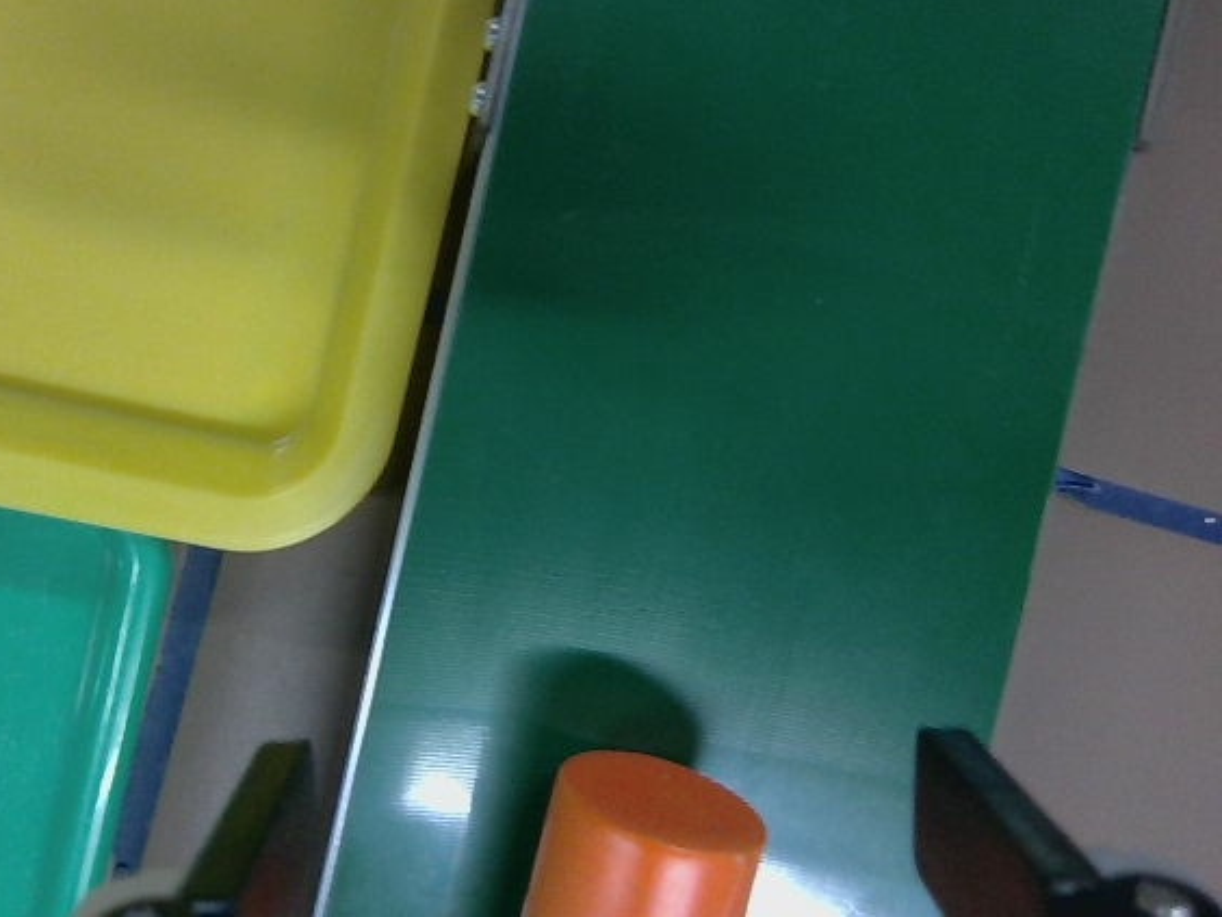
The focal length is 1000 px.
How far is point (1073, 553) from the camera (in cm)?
32.0
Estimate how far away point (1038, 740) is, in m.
0.321
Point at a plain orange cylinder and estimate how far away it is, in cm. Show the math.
Position in the image: (646, 840)
Opposite edges: (544, 833), (765, 833)
Size in pixels = 765 - 544 = 221 px
Physical size ~ 4.6 cm
Distance = focal length * physical size / size in pixels = 1000 * 4.6 / 221 = 20.8 cm
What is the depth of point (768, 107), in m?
0.228
